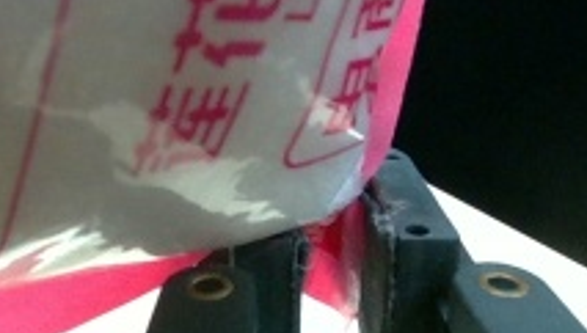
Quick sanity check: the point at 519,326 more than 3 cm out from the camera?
yes
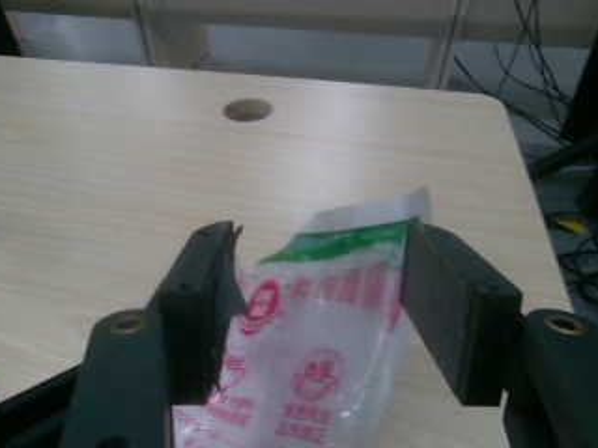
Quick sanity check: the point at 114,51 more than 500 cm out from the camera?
no
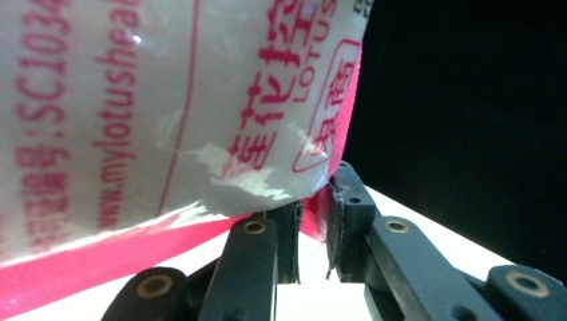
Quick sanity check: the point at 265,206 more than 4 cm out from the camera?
yes
